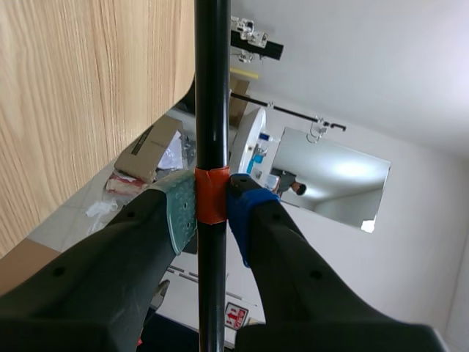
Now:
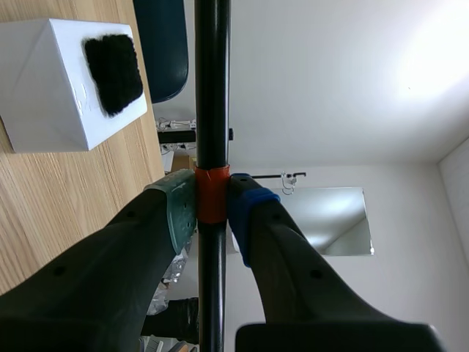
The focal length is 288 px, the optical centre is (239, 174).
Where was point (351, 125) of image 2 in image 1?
[417, 91]
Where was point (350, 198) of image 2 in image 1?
[371, 168]
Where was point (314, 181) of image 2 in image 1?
[345, 138]
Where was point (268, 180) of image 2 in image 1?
[297, 120]
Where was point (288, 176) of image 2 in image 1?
[325, 124]
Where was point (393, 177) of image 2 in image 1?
[427, 164]
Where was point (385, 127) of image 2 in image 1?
[453, 108]
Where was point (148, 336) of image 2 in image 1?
hidden
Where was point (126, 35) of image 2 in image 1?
out of view
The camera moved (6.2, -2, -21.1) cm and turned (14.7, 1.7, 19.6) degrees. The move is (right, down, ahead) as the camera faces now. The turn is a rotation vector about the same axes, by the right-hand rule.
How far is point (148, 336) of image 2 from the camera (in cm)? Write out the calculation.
In image 1: hidden, so can't triangulate
Depth by eye ≈ 213.4 cm
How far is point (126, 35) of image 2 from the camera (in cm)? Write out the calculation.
In image 1: out of view, so can't triangulate
Depth by eye ≈ 34.3 cm
